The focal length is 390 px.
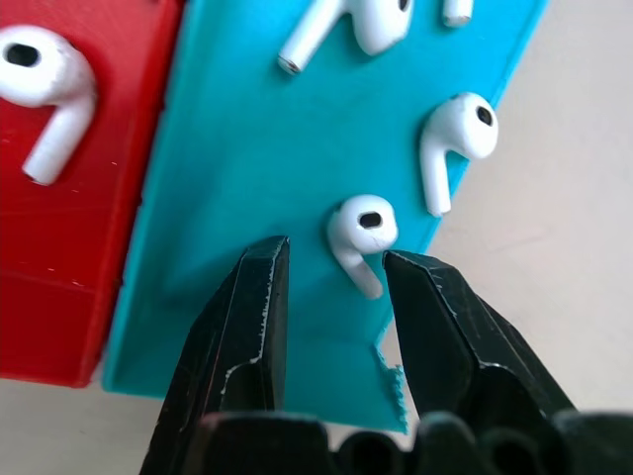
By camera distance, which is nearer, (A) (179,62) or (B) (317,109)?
(A) (179,62)

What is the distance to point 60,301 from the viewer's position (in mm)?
91

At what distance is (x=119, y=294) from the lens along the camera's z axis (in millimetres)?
75

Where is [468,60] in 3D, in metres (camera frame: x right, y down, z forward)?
(0.038, -0.043, 0.095)

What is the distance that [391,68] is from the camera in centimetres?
9.3

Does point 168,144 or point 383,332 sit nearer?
point 168,144

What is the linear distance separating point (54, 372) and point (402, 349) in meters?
0.071

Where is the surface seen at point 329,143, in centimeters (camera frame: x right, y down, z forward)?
(0.4, -2.2, 9.6)

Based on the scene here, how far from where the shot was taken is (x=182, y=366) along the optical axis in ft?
0.198

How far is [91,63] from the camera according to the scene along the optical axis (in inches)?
3.18

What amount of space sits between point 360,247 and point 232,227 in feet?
0.105

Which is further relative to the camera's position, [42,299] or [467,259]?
[467,259]

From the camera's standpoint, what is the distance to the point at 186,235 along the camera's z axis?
0.308 ft

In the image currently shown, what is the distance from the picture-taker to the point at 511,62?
9.8 cm

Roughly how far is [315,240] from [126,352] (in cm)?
5.1

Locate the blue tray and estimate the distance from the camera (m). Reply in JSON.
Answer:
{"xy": [248, 159], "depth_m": 0.093}

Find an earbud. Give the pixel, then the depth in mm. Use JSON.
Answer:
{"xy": [361, 238], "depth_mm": 95}

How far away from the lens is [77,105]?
0.080 meters
